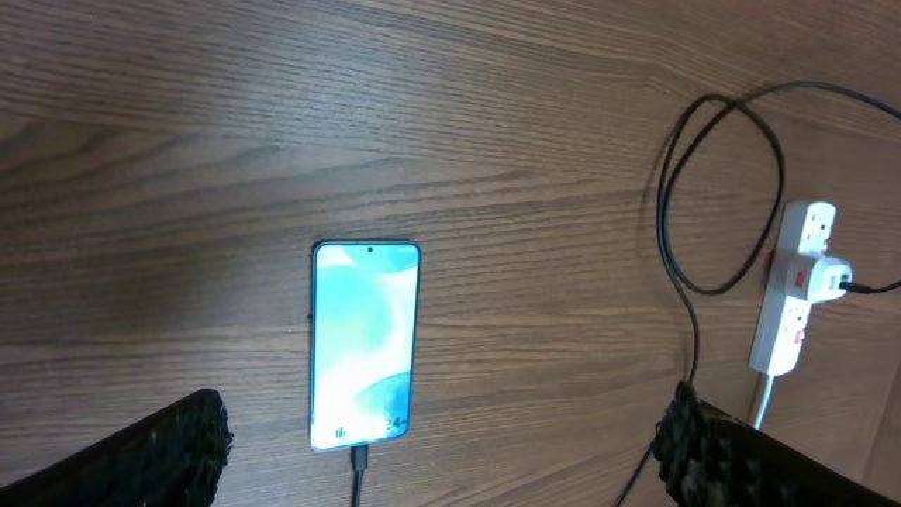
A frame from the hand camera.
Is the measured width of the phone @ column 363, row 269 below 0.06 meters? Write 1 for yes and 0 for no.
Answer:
0
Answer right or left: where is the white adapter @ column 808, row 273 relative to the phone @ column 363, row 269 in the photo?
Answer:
right
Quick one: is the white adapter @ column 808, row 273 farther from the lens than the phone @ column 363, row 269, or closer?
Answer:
farther
